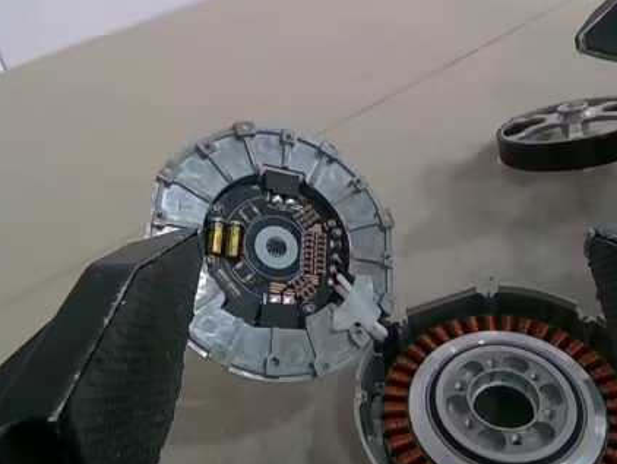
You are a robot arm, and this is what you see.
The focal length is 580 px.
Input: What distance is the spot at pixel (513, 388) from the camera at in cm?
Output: Approx. 13.0cm.
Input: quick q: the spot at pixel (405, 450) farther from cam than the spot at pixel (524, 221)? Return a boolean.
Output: False
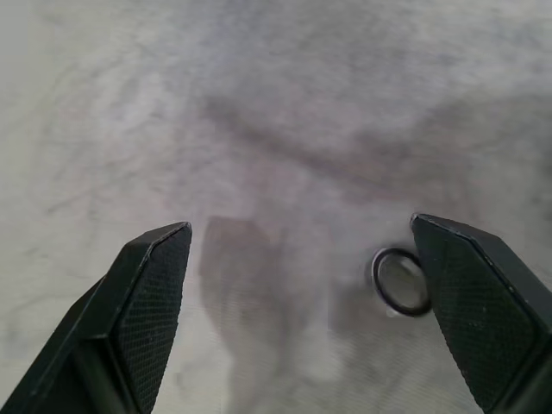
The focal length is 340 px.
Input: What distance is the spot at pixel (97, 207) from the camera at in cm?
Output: Approx. 14.2cm.
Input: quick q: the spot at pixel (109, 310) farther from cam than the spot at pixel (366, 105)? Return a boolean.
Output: False
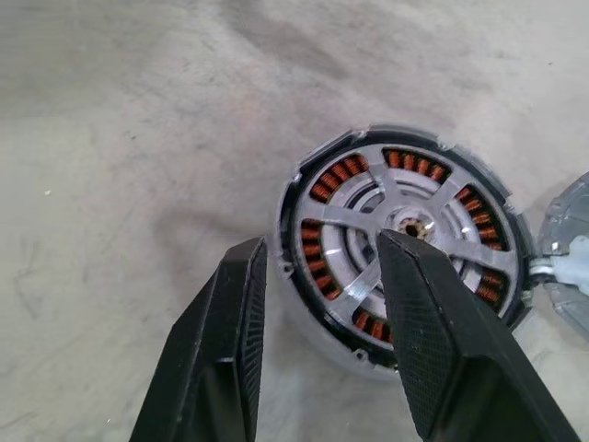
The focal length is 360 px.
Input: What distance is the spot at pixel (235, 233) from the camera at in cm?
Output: Approx. 13.7cm.
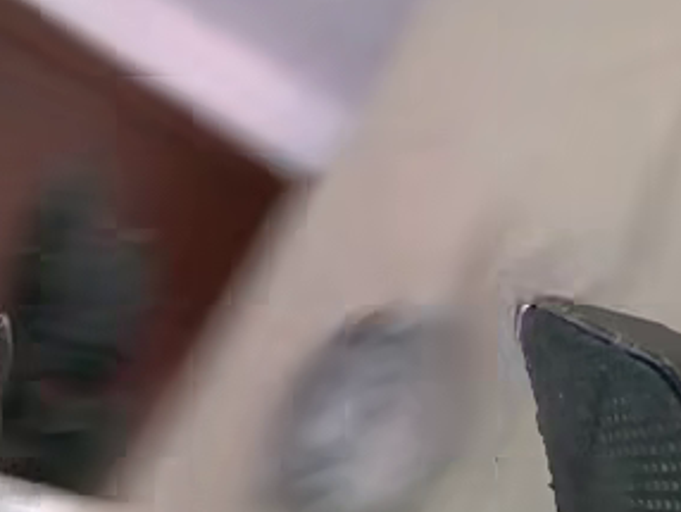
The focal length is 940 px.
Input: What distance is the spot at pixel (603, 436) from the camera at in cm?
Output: Approx. 9.2cm.
